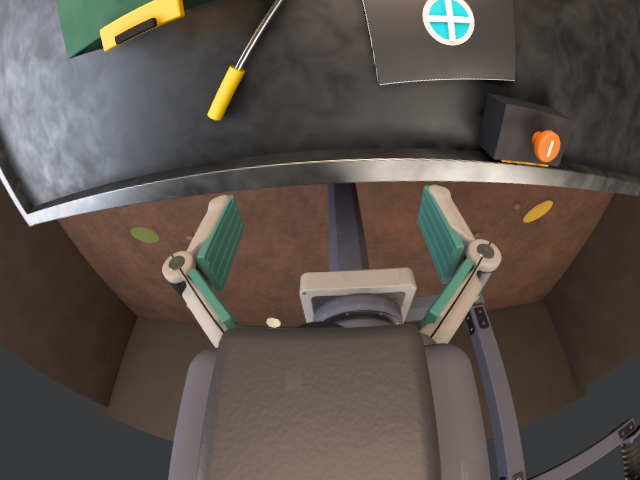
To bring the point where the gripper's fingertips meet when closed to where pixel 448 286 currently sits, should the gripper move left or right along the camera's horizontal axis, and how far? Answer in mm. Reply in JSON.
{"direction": "right", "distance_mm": 38}

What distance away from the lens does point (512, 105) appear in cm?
23.1

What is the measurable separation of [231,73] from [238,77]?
0.010m

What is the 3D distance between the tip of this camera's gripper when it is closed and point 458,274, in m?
0.074

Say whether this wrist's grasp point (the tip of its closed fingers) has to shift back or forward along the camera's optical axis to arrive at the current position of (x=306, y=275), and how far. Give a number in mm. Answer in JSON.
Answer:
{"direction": "forward", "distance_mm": 213}

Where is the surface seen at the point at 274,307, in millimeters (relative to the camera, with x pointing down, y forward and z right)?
(590, 2231, -398)

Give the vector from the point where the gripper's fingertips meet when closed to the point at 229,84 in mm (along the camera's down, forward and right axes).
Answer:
(-165, 124, -111)

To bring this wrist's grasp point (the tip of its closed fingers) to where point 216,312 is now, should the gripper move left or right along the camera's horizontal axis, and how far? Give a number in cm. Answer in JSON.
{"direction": "left", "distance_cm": 3.9}

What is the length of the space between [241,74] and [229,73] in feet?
0.047

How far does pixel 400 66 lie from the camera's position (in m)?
0.253

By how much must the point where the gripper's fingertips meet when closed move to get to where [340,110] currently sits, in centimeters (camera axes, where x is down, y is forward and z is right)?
(-14.6, 16.9, 2.1)

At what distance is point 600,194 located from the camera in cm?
125.1

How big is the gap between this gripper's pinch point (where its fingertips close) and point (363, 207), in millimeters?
1364

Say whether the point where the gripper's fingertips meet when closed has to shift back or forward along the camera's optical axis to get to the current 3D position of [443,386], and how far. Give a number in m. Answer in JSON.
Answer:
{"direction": "back", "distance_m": 0.090}

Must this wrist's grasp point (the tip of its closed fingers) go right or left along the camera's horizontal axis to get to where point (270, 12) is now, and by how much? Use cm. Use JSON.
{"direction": "left", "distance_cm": 5.8}

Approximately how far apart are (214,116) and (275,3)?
156 millimetres

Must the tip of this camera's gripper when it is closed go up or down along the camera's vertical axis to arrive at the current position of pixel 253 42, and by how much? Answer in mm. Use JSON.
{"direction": "up", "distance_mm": 204}

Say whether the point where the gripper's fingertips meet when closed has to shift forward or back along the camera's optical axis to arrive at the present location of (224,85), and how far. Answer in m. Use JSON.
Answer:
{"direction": "forward", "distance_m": 0.125}

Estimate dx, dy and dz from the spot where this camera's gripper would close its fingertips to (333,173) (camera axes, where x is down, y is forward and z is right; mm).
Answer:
(-69, 198, 13)

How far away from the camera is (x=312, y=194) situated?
1411 mm
